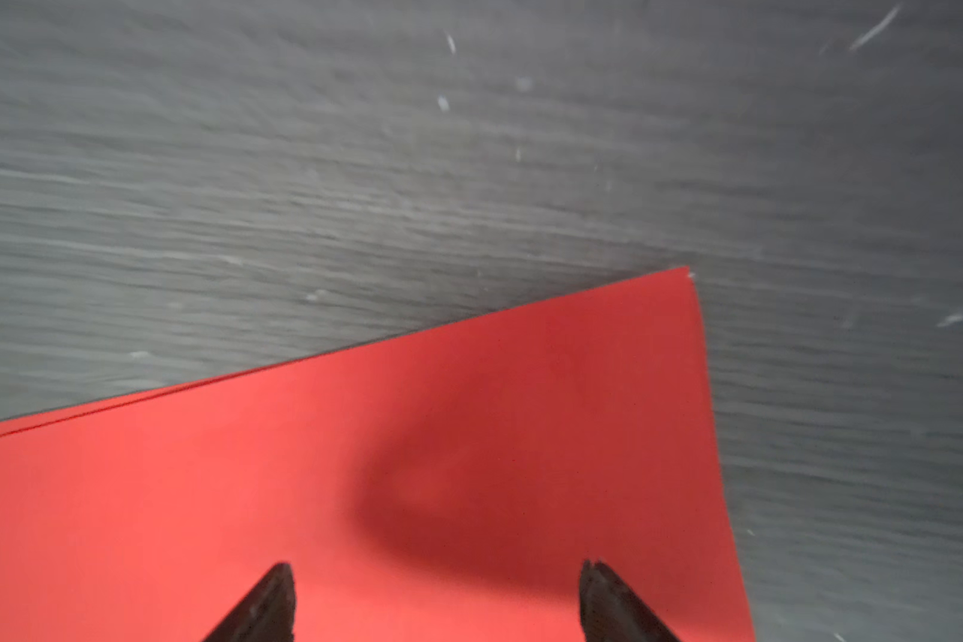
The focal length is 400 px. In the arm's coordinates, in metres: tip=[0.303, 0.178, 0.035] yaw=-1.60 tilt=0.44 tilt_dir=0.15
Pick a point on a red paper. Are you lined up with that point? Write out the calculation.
Red paper: pixel (439, 463)
Spot straight below the gripper: (457, 538)
Offset right in the picture ≈ -0.005 m
Offset up in the picture ≈ 0.021 m
Picture right, in the arm's axes = (cos(yaw), sin(yaw)) = (cos(-1.60), sin(-1.60)) = (-0.029, -1.000)
Picture up, in the arm's axes = (-sin(yaw), cos(yaw)) = (1.000, -0.029)
Move = offset right × picture right + offset up × picture up = -0.005 × (-0.029, -1.000) + 0.021 × (1.000, -0.029) = (0.021, 0.004) m
Target = tip + move = (0.303, 0.178) + (0.021, 0.004) = (0.324, 0.182) m
Distance to move = √(0.021² + 0.004²) = 0.021 m
Lined up (within 0.02 m)? 0.021 ≥ 0.02, so no
